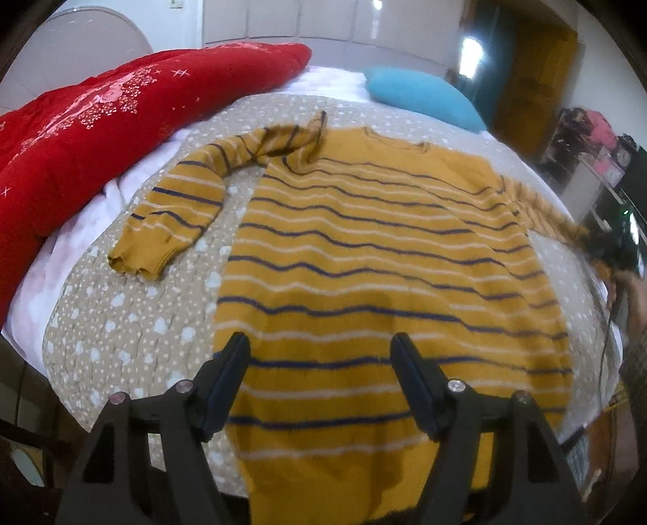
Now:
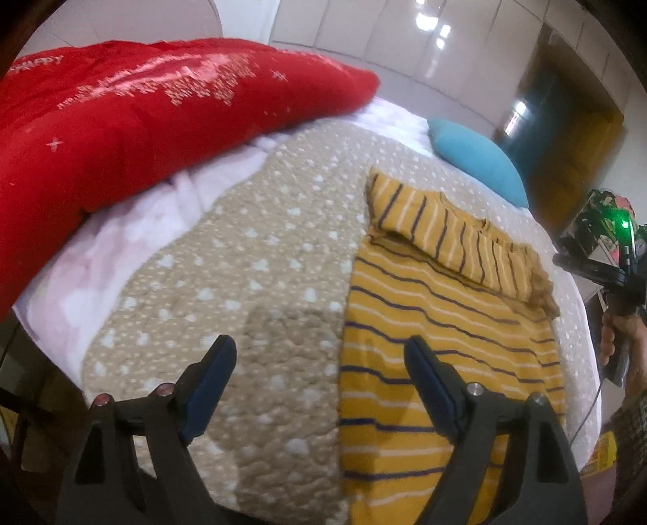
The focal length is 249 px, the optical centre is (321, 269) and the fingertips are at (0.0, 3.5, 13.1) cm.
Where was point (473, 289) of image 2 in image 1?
[401, 204]
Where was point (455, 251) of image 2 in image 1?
[377, 173]
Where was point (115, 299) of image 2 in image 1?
[59, 290]
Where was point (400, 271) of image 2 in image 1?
[305, 202]
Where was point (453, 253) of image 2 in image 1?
[373, 175]
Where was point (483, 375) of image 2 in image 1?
[420, 294]
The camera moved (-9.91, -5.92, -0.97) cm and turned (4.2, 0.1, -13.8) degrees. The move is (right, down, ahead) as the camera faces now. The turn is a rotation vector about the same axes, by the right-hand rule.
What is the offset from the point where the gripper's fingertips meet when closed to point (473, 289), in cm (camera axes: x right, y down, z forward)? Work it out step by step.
Match in image 1: (401, 204)
Lens distortion: too large to triangulate
Estimated depth ≈ 29.4 cm
Right of the camera ≈ 20.8 cm
Down from the camera ≈ 2.7 cm
From the fingertips = (right, down, depth) − fingertips = (20.8, 2.7, 29.4) − (0.0, 3.5, 13.1) = (20.8, -0.8, 16.3) cm
Between the fingers? no
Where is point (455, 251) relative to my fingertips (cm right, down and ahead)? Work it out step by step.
Match in image 1: (377, 173)
Lens distortion: too large to triangulate
Estimated depth ≈ 30.3 cm
Right of the camera ≈ 18.4 cm
Down from the camera ≈ -2.4 cm
From the fingertips = (right, down, depth) − fingertips = (18.4, -2.4, 30.3) − (0.0, 3.5, 13.1) = (18.4, -5.9, 17.2) cm
Between the fingers? no
